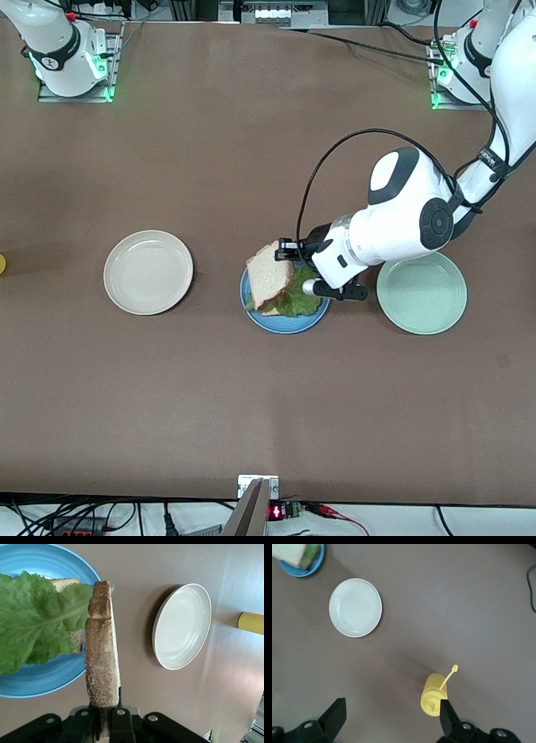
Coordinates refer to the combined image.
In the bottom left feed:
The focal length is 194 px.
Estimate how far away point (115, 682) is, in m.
0.12
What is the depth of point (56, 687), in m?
0.28
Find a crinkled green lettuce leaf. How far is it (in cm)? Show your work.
Location: (19, 620)
Endpoints: (25, 571), (30, 664)
Size in pixels = √((30 - 25)² + (664 - 571)²) = 93 px
True size ≈ 11.1 cm
Distance = focal length × true size / size in pixels = 194 × 11.1 / 93 = 23.2 cm
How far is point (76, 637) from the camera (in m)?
0.29
